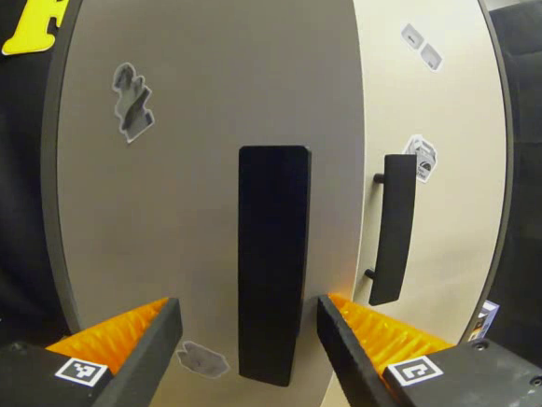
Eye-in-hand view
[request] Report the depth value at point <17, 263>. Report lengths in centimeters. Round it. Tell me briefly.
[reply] Point <17, 263> appears at a camera distance of 64 cm.
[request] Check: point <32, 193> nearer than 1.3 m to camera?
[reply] yes
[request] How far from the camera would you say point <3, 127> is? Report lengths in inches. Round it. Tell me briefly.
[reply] The depth of point <3, 127> is 22 in.
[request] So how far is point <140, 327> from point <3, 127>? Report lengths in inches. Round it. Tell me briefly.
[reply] Point <140, 327> and point <3, 127> are 34 in apart.
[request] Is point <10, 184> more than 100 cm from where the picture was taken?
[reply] no
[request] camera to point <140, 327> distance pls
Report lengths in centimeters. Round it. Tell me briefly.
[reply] Point <140, 327> has a depth from the camera of 12 cm.
